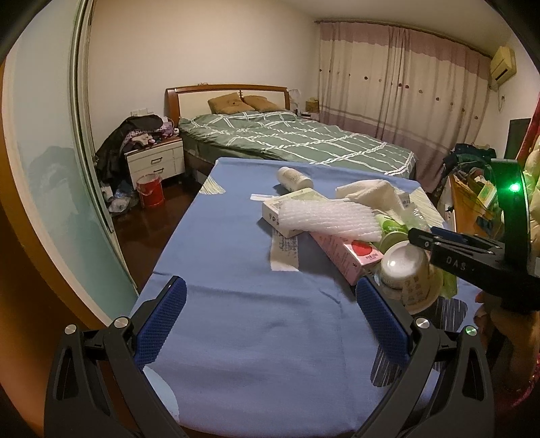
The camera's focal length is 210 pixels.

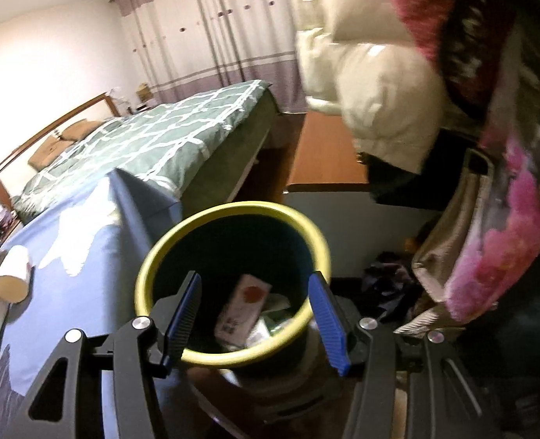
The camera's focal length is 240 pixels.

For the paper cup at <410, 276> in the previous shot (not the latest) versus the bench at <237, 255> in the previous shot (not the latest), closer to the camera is the paper cup.
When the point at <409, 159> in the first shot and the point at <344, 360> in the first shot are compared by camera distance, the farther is the point at <409, 159> in the first shot.
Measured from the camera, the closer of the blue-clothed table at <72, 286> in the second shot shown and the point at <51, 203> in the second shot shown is the blue-clothed table at <72, 286> in the second shot shown.
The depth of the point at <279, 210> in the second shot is 32.2 centimetres.
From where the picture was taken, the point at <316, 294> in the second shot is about 10.7 centimetres away.
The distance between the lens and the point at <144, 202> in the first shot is 163.4 centimetres.
